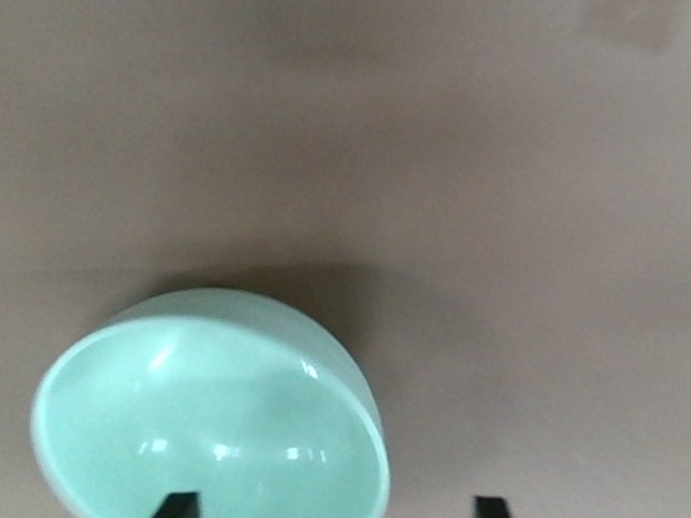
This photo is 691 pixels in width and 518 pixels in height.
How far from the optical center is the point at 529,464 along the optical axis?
30.3 cm

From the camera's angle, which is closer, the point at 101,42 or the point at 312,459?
the point at 101,42

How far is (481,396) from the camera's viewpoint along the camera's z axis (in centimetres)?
28.8

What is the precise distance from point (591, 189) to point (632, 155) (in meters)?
0.018

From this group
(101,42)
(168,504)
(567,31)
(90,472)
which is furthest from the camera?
(90,472)

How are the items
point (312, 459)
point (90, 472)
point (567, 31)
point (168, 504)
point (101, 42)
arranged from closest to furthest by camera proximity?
point (168, 504), point (567, 31), point (101, 42), point (90, 472), point (312, 459)

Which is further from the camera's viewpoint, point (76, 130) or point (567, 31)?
point (76, 130)

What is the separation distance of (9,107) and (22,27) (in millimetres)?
30

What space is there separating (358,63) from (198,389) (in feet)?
0.475

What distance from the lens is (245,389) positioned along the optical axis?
0.284 meters

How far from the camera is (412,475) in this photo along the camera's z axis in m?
0.316

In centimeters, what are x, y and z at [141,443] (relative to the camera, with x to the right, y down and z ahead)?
(-8.1, 7.4, 28.2)

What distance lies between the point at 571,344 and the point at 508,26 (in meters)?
0.125

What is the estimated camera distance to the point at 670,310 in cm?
25.6

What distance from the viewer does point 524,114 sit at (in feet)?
0.752

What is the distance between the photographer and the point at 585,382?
0.277m

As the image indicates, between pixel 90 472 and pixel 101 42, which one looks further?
pixel 90 472

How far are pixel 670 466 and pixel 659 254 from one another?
0.351 ft

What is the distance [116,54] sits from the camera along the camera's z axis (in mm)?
240

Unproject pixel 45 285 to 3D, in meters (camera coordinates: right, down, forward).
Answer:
(-0.122, 0.011, 0.291)

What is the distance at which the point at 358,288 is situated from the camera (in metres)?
0.271

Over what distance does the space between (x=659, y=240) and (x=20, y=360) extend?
270 mm

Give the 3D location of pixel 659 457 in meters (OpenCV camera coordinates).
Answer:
(0.136, 0.086, 0.291)
